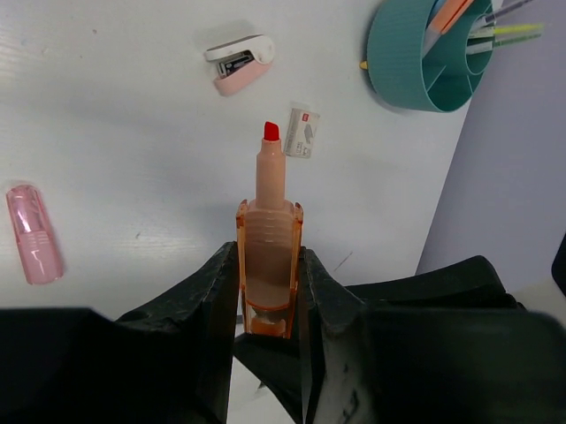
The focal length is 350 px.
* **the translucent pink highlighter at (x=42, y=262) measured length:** 0.086 metres
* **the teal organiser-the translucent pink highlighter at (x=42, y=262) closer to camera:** the translucent pink highlighter
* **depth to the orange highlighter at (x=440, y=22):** 0.340 metres
